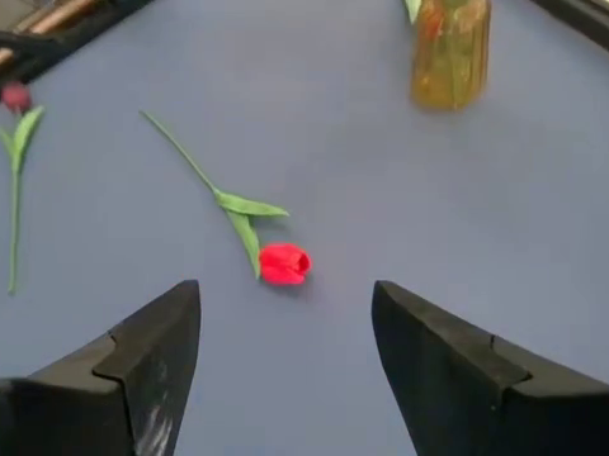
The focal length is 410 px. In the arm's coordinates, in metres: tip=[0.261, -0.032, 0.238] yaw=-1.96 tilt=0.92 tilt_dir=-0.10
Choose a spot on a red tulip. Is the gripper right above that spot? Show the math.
Red tulip: pixel (286, 261)
Going straight down, the gripper lands at: (378, 399)
Offset right in the image ≈ -0.055 m
Offset up in the image ≈ 0.104 m
Image right, in the arm's axes = (cos(yaw), sin(yaw)) = (cos(-1.96), sin(-1.96)) = (-0.379, -0.925)
Image up, in the arm's axes = (-sin(yaw), cos(yaw)) = (0.925, -0.379)
Move = offset right × image right + offset up × image up = -0.055 × (-0.379, -0.925) + 0.104 × (0.925, -0.379) = (0.117, 0.011) m
New position = tip + move = (0.261, -0.032) + (0.117, 0.011) = (0.378, -0.021) m
Distance to move = √(0.117² + 0.011²) = 0.118 m
Lined up (within 0.02 m)? 0.118 ≥ 0.02, so no
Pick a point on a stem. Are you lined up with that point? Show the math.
Stem: pixel (161, 128)
Going straight down, the gripper lands at: (378, 399)
Offset right in the image ≈ -0.210 m
Offset up in the image ≈ 0.317 m
Image right, in the arm's axes = (cos(yaw), sin(yaw)) = (cos(-1.96), sin(-1.96)) = (-0.379, -0.925)
Image up, in the arm's axes = (-sin(yaw), cos(yaw)) = (0.925, -0.379)
Move = offset right × image right + offset up × image up = -0.210 × (-0.379, -0.925) + 0.317 × (0.925, -0.379) = (0.373, 0.074) m
New position = tip + move = (0.261, -0.032) + (0.373, 0.074) = (0.634, 0.042) m
Distance to move = √(0.373² + 0.074²) = 0.380 m
Lined up (within 0.02 m)? 0.380 ≥ 0.02, so no
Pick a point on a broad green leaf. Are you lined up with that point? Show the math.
Broad green leaf: pixel (232, 202)
Going straight down, the gripper lands at: (378, 399)
Offset right in the image ≈ -0.112 m
Offset up in the image ≈ 0.186 m
Image right, in the arm's axes = (cos(yaw), sin(yaw)) = (cos(-1.96), sin(-1.96)) = (-0.379, -0.925)
Image up, in the arm's axes = (-sin(yaw), cos(yaw)) = (0.925, -0.379)
Move = offset right × image right + offset up × image up = -0.112 × (-0.379, -0.925) + 0.186 × (0.925, -0.379) = (0.214, 0.033) m
New position = tip + move = (0.261, -0.032) + (0.214, 0.033) = (0.475, 0.001) m
Distance to move = √(0.214² + 0.033²) = 0.217 m
Lined up (within 0.02 m)? 0.217 ≥ 0.02, so no
